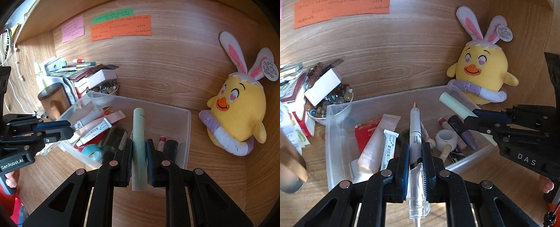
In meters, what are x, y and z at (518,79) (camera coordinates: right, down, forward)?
(0.286, -0.098, 0.311)

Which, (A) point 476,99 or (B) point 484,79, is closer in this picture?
(B) point 484,79

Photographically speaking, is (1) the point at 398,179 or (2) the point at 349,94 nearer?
(1) the point at 398,179

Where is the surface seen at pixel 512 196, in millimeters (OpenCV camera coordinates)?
(174, 156, 176)

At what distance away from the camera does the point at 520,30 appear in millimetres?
248

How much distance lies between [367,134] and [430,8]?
31.2 centimetres

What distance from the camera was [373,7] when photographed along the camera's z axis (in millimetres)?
204

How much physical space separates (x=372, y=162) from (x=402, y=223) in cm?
10.0

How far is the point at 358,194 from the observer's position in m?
0.06

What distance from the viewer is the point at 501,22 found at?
0.28 m

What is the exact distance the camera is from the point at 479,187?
0.07 metres

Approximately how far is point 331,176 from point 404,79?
0.987 ft

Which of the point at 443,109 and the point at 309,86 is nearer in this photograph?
the point at 309,86

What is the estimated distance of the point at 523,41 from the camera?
25.4 cm

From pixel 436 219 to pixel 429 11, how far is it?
413 millimetres

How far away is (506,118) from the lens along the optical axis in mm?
150

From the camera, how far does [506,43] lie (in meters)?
0.30

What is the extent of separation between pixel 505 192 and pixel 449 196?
0.21 m

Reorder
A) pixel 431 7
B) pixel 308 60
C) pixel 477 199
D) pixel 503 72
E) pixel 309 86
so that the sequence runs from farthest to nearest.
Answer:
pixel 503 72
pixel 431 7
pixel 308 60
pixel 309 86
pixel 477 199

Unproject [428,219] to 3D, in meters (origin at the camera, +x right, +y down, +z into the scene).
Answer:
(0.013, 0.152, 0.151)

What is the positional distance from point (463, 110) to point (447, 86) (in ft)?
0.39

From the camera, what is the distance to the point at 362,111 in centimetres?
22.5

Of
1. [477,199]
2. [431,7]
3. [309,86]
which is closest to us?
[477,199]
